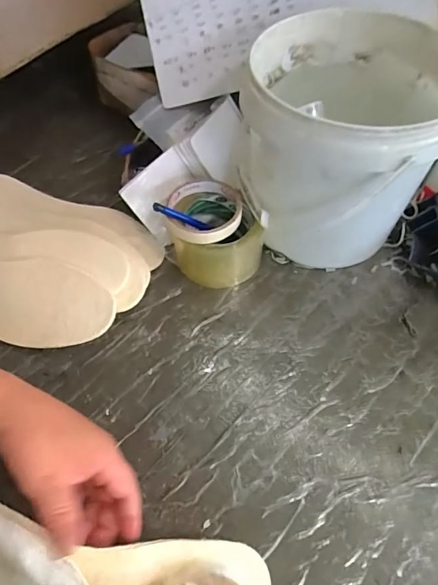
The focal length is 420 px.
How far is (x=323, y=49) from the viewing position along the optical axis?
49.0 centimetres

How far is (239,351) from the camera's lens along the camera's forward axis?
1.486ft

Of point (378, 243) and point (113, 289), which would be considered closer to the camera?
point (113, 289)

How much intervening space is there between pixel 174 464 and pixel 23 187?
419mm

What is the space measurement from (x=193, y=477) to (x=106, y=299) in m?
0.201

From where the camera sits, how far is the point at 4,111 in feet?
2.411

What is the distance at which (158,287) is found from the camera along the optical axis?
50.3 cm

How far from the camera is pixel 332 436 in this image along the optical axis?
40.1 cm

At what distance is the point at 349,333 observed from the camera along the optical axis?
46.4 centimetres

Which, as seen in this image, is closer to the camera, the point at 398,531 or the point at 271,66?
the point at 398,531

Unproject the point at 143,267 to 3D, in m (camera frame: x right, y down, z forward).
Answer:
(-0.088, -0.028, 0.490)

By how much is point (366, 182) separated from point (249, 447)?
26.8 cm

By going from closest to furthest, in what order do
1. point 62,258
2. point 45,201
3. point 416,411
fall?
point 416,411 → point 62,258 → point 45,201

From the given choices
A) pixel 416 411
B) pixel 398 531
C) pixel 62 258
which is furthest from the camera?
pixel 62 258

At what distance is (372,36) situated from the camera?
47.6 cm

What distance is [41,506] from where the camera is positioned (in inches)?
10.69

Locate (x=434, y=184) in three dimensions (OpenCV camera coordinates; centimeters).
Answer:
(24.8, -12.3, 50.0)

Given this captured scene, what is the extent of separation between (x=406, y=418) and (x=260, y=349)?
0.158m

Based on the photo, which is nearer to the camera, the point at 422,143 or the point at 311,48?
the point at 422,143

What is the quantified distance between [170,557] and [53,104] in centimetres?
71.5

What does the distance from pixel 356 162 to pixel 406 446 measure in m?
0.265

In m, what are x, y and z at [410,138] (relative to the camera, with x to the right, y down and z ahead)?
(0.156, -0.125, 0.355)

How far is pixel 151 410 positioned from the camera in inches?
16.38
